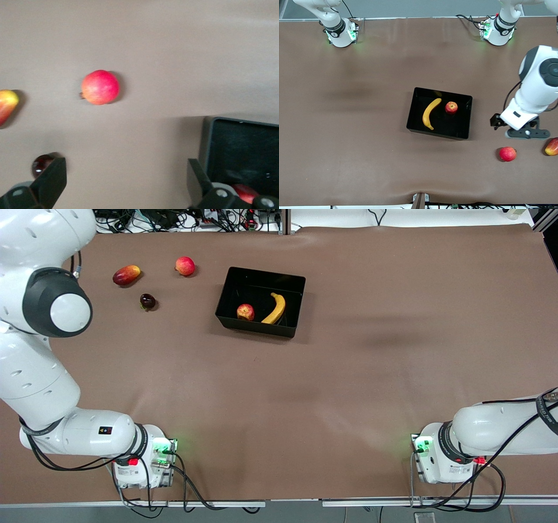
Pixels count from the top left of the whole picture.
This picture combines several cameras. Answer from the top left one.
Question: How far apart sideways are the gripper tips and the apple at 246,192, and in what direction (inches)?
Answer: 8.6 inches to the right

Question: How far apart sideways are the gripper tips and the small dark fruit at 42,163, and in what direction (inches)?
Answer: 8.0 inches to the left

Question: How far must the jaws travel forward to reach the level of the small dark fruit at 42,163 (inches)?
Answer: 10.8 inches

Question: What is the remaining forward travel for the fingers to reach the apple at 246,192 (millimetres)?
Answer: 221 millimetres

